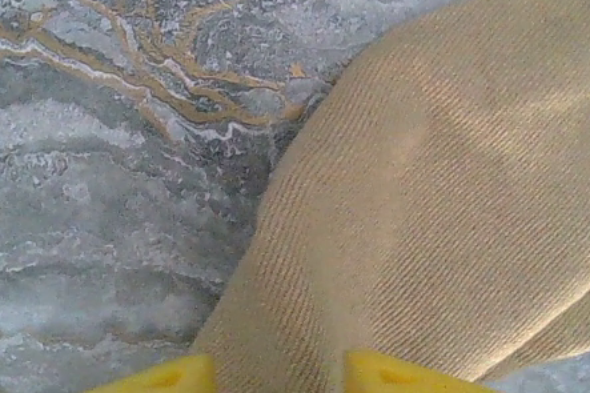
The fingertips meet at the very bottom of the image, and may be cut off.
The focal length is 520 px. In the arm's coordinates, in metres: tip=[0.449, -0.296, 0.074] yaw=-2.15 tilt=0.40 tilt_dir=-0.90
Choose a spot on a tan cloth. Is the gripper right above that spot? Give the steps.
Tan cloth: at (472, 219)
Where the gripper would land: (267, 353)
Gap right in the picture ≈ 0.057 m
Gap up in the picture ≈ 0.023 m
Picture right, in the arm's axes = (cos(yaw), sin(yaw)) = (cos(-2.15), sin(-2.15)) = (-0.547, -0.837)
Picture up, in the arm's axes = (-sin(yaw), cos(yaw)) = (0.837, -0.547)
Move = gap right × picture right + gap up × picture up = 0.057 × (-0.547, -0.837) + 0.023 × (0.837, -0.547) = (-0.012, -0.060) m
Target = tip + move = (0.449, -0.296) + (-0.012, -0.060) = (0.437, -0.356) m
Distance to move = √((-0.012)² + (-0.060)²) = 0.061 m
Lined up (within 0.02 m)? 0.061 ≥ 0.02, so no
